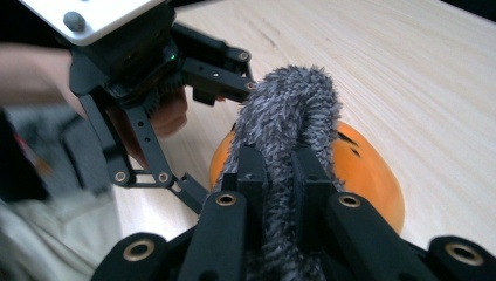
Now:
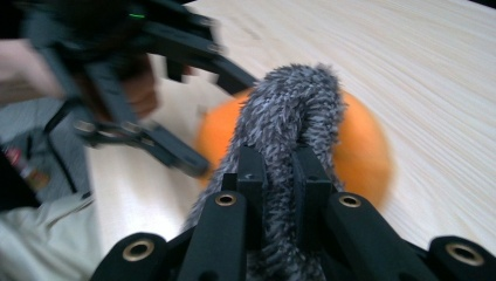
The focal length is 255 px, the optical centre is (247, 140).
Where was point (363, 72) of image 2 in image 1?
[380, 86]
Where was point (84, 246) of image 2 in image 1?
[97, 244]
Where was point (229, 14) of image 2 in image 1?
[247, 19]
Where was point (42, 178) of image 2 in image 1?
[48, 169]
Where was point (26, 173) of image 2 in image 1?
[34, 163]
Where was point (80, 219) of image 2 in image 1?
[95, 219]
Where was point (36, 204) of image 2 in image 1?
[47, 198]
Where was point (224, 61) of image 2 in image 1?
moved
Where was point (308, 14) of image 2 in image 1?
[325, 23]
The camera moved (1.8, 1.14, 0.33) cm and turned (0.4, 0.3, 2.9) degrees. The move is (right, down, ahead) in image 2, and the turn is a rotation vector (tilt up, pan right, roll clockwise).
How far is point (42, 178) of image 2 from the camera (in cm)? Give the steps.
Same point in image 1: (48, 169)
Lens distortion: small
Corrected for the turn = (48, 169) rotated by (-0.4, -0.3, -2.9) degrees = (47, 181)
Shift in x = 47 − 42 = 5 px, too small to triangulate
Depth by eye ≈ 104.3 cm
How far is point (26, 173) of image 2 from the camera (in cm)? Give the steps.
Same point in image 1: (34, 163)
Lens distortion: small
Corrected for the turn = (34, 163) rotated by (-0.4, -0.3, -2.9) degrees = (33, 176)
Shift in x = 33 − 26 = 7 px, too small to triangulate
Depth by eye ≈ 98.5 cm
